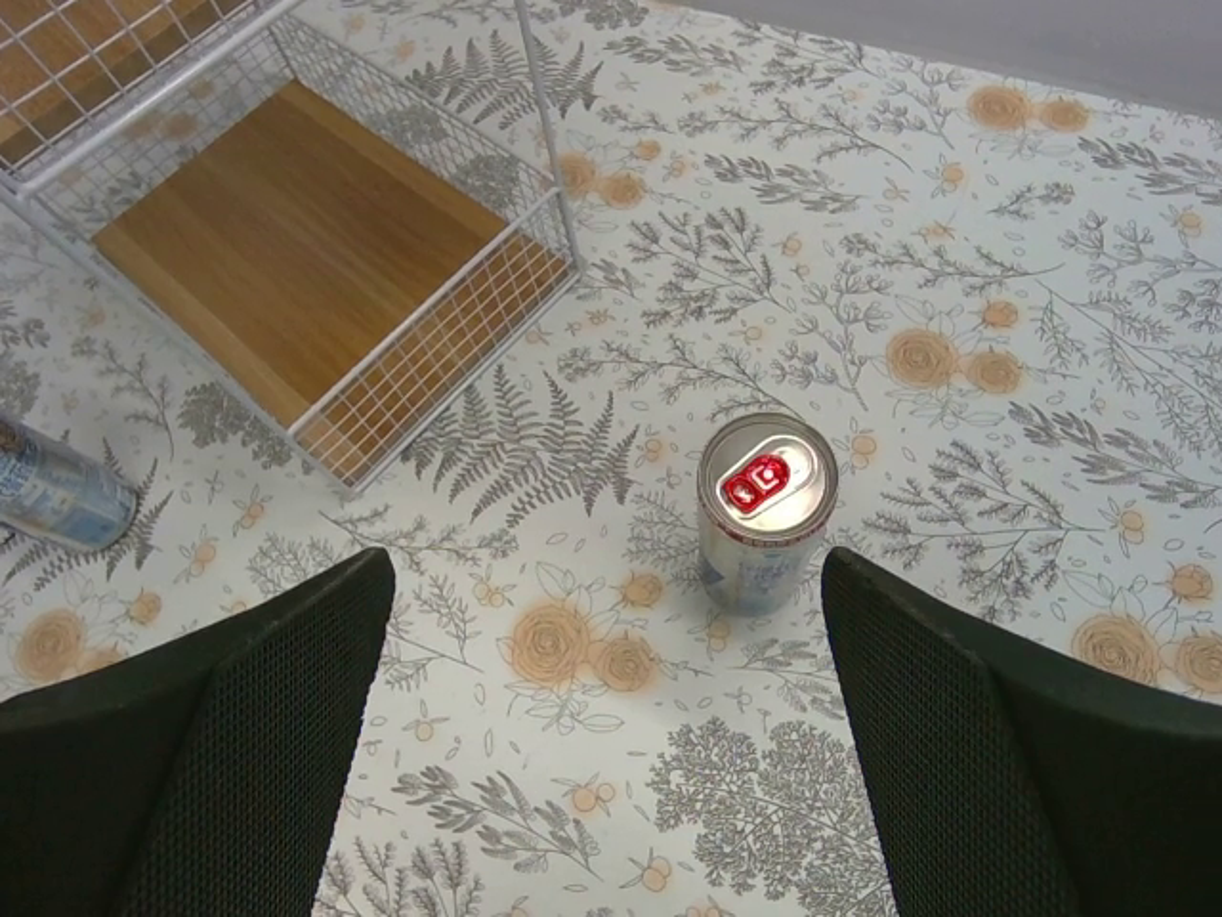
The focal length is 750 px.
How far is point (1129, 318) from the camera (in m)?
0.427
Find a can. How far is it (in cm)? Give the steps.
Pixel: (766, 478)
Endpoints: (699, 513), (829, 513)
Apparent size = 829 - 699 = 130 px
Real size ≈ 4.6 cm
Depth = focal length · real size / apparent size = 750 · 4.6 / 130 = 26.5 cm
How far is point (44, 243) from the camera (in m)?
0.544
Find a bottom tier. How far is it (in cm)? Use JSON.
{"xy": [298, 239], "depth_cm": 50.1}
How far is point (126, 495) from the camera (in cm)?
44.3
